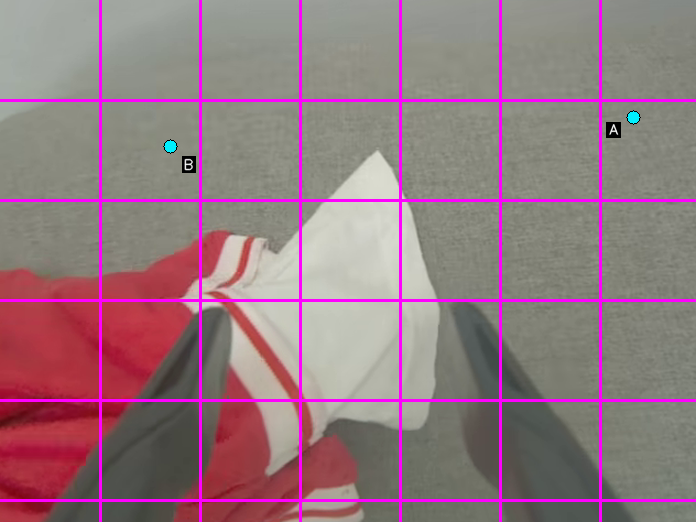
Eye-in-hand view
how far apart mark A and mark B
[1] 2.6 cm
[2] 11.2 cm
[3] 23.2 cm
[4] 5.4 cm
3
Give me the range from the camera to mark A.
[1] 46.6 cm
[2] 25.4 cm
2
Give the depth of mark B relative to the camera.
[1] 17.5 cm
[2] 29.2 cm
2
